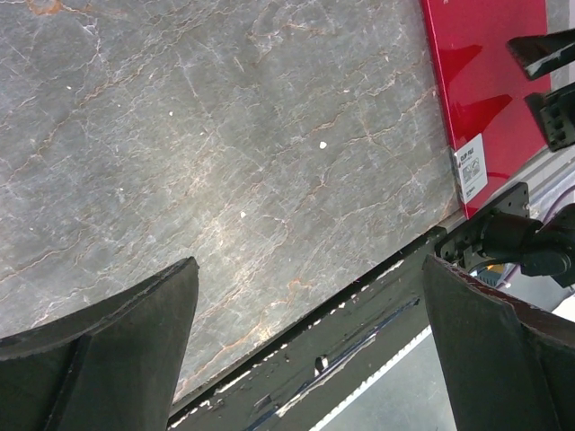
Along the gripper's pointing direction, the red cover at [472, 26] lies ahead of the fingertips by 0.357 meters.
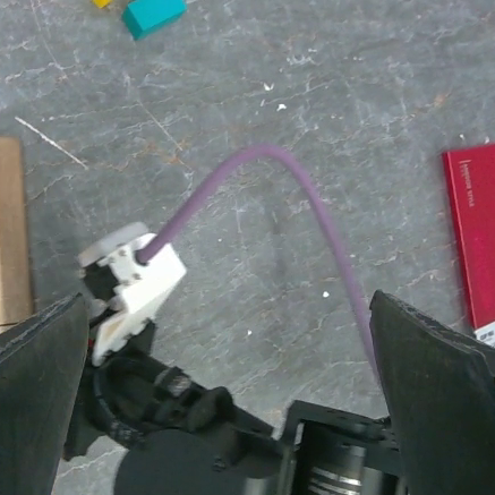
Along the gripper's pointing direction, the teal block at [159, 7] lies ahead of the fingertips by 0.352 meters.
